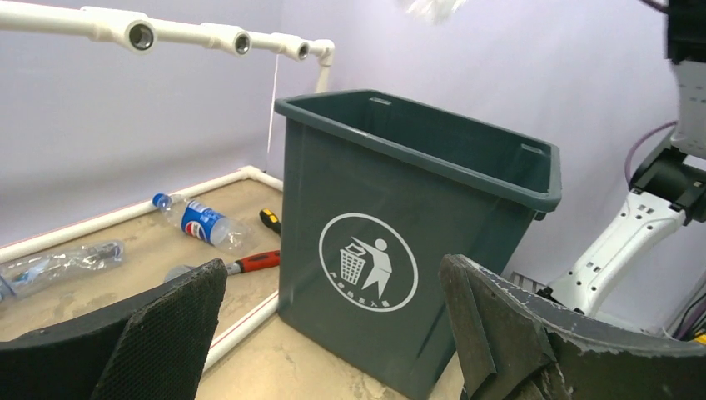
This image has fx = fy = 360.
Operator: Imagine wiping the image blank with a sideways stroke beginning at the right border. Does the blue-labelled bottle at (x=201, y=222) vanish ahead of the centre point?
Robot: No.
Operator: Is the claim 'the blue-labelled bottle at (x=201, y=222) is not on the left side of the photo' correct?
Robot: No.
